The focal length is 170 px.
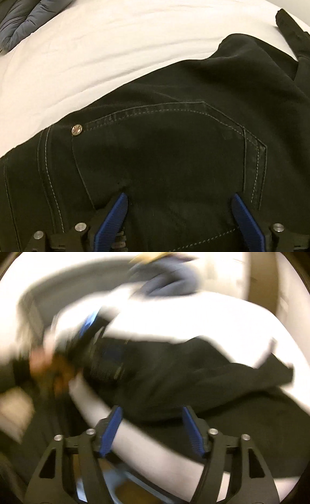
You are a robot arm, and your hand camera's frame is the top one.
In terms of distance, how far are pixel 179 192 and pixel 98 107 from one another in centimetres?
11.8

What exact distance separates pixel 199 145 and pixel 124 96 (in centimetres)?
9.1

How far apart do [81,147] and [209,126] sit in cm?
12.0

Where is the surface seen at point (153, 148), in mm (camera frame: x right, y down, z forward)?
(-1, 19, 138)

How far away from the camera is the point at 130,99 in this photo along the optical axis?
0.166 meters

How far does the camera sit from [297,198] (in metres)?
0.100

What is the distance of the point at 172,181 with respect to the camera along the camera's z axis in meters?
0.127

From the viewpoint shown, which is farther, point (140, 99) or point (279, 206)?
point (140, 99)

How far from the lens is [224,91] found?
0.174 meters

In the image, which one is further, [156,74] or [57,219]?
[156,74]

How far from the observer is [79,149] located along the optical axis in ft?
0.471

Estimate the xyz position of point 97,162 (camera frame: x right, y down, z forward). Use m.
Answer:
(-0.051, 0.031, 0.138)

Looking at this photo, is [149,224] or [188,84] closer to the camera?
[149,224]

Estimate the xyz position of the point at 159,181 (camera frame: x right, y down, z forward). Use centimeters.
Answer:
(0.3, 4.4, 12.8)

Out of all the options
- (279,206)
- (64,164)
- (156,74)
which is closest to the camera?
(279,206)

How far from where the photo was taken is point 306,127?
126 mm

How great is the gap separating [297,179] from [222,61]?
0.523 feet

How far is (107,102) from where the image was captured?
0.570ft

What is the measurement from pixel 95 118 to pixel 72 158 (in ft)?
0.152

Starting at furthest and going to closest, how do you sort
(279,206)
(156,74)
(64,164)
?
(156,74), (64,164), (279,206)

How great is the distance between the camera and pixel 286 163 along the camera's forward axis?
0.399 ft

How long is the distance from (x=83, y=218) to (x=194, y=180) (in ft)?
0.329

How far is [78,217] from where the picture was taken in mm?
115
